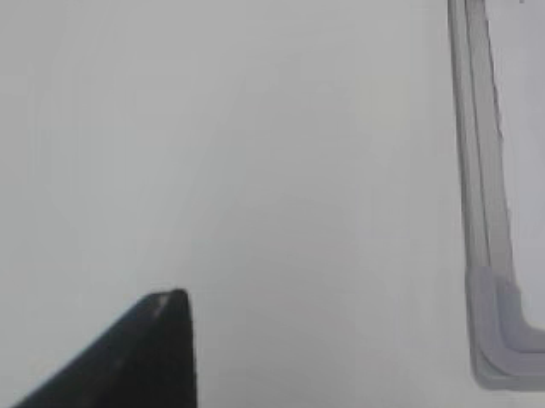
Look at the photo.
Point 33,168 and point 231,345: which one is nearer to the camera?
point 231,345
Point 477,2 and point 347,285: which one is nearer to the camera?
point 347,285
Point 427,403 and point 532,40: which one is nearer to the camera?
point 427,403
How far does the camera sit from point 200,178? (in inches)
16.2
What's the 3D distance point 477,2 to point 231,345? (in inches)
8.9
I need the actual distance from point 427,403 to point 33,168, not the on-screen one. (in inches)
8.7
